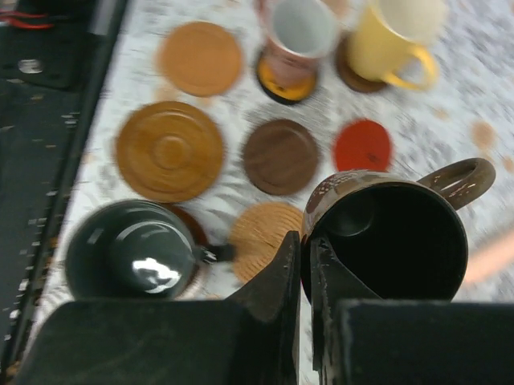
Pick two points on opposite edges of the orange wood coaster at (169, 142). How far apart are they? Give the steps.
Real span ≈ 10.6 cm
Edge pixels: (126, 123), (213, 181)
Span in the image = √((213 - 126)² + (181 - 123)²) = 105 px
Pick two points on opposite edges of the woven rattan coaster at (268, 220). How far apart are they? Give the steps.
Real span ≈ 8.3 cm
Edge pixels: (233, 262), (287, 204)
Span in the image = √((287 - 233)² + (262 - 204)²) = 79 px
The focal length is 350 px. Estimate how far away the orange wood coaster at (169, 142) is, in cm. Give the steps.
Depth = focal length · real span / span in the image = 350 · 10.6 / 105 = 35.3 cm
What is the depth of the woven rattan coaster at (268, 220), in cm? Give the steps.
Depth = focal length · real span / span in the image = 350 · 8.3 / 79 = 36.8 cm
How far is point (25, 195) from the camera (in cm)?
32.9
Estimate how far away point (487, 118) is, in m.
0.47
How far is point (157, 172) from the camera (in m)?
0.35
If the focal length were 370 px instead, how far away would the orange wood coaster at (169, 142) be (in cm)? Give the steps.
Depth = focal length · real span / span in the image = 370 · 10.6 / 105 = 37.4 cm
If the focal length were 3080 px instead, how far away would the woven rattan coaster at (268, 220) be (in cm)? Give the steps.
Depth = focal length · real span / span in the image = 3080 · 8.3 / 79 = 323.6 cm
